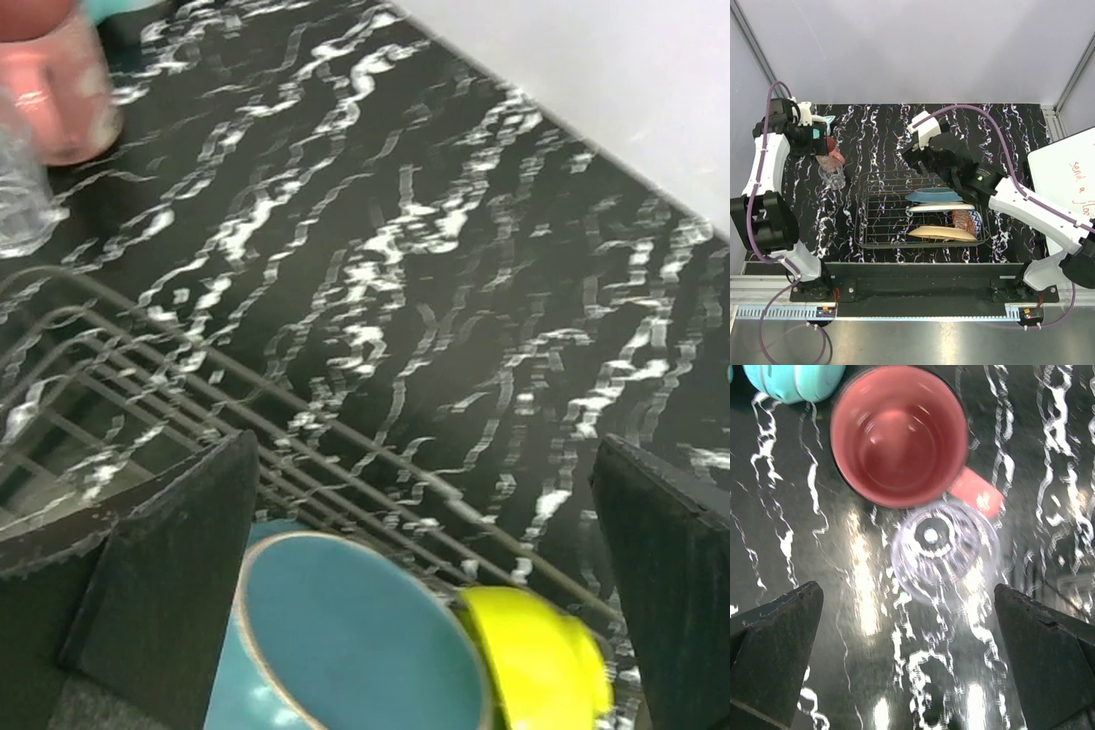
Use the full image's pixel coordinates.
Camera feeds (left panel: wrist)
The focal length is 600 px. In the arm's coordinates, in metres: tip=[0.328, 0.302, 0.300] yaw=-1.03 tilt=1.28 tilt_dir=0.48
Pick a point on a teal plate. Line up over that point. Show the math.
Teal plate: at (361, 639)
Spot straight below the gripper: (343, 549)
Error right in the image ≈ 0.007 m
Error up in the image ≈ -0.046 m
Image right, in the arm's axes = (cos(yaw), sin(yaw)) = (cos(-1.03), sin(-1.03)) = (0.515, -0.857)
Image up, in the arm's axes = (-sin(yaw), cos(yaw)) = (0.857, 0.515)
Move = error right * image right + error up * image up = 0.007 * (0.515, -0.857) + (-0.046) * (0.857, 0.515) = (-0.036, -0.030) m
New position = tip + move = (0.328, 0.302) + (-0.036, -0.030) = (0.292, 0.272) m
Length of the move = sqrt((-0.036)^2 + (-0.030)^2) = 0.047 m
Lined up already (within 0.02 m)? 0.047 >= 0.02, so no
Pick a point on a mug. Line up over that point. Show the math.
Mug: at (49, 84)
Spot straight below the gripper: (343, 549)
Error right in the image ≈ -0.206 m
Error up in the image ≈ 0.278 m
Image right, in the arm's axes = (cos(yaw), sin(yaw)) = (cos(-1.03), sin(-1.03)) = (0.515, -0.857)
Image up, in the arm's axes = (-sin(yaw), cos(yaw)) = (0.857, 0.515)
Move = error right * image right + error up * image up = -0.206 * (0.515, -0.857) + 0.278 * (0.857, 0.515) = (0.132, 0.320) m
New position = tip + move = (0.328, 0.302) + (0.132, 0.320) = (0.460, 0.622) m
Length of the move = sqrt(0.132^2 + 0.320^2) = 0.346 m
Lined up already (within 0.02 m)? 0.346 >= 0.02, so no
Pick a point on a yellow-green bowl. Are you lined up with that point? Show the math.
Yellow-green bowl: at (543, 662)
Spot straight below the gripper: (343, 549)
Error right in the image ≈ 0.095 m
Error up in the image ≈ -0.057 m
Image right, in the arm's axes = (cos(yaw), sin(yaw)) = (cos(-1.03), sin(-1.03)) = (0.515, -0.857)
Image up, in the arm's axes = (-sin(yaw), cos(yaw)) = (0.857, 0.515)
Move = error right * image right + error up * image up = 0.095 * (0.515, -0.857) + (-0.057) * (0.857, 0.515) = (0.000, -0.111) m
New position = tip + move = (0.328, 0.302) + (0.000, -0.111) = (0.328, 0.191) m
Length of the move = sqrt(0.000^2 + (-0.111)^2) = 0.111 m
Lined up (within 0.02 m)? 0.111 >= 0.02, so no
